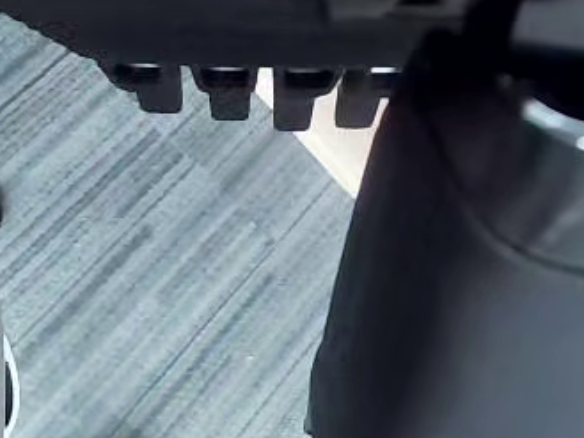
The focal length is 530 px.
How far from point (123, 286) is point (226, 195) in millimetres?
155

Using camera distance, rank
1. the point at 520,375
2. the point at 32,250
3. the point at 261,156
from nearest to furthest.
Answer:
1. the point at 520,375
2. the point at 32,250
3. the point at 261,156

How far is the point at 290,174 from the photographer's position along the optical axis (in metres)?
0.660

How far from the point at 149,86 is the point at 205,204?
513mm

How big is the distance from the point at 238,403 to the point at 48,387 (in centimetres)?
21.1

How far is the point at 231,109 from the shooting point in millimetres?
167

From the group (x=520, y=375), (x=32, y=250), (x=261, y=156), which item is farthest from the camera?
(x=261, y=156)

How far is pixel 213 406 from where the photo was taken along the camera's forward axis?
62.2cm

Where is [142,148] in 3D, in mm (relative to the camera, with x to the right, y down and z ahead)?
(-169, -80, 589)

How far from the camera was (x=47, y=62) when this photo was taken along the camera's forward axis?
1.798 ft

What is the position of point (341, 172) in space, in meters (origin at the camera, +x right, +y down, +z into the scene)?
(0.062, -0.058, 0.668)

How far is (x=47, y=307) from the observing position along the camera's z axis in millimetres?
552

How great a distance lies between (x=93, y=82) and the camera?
56.7cm

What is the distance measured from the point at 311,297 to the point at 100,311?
0.253 meters

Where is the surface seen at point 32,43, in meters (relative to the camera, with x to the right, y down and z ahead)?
(-0.275, -0.186, 0.543)

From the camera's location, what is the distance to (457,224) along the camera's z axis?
0.159 ft

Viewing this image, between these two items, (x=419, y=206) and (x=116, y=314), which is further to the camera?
(x=116, y=314)

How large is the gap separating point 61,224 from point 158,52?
0.534 m

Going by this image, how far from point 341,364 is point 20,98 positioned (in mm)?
575

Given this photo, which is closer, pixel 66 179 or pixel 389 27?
pixel 389 27

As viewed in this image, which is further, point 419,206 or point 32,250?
point 32,250

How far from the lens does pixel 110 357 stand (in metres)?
0.577

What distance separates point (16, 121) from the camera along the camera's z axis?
0.538m
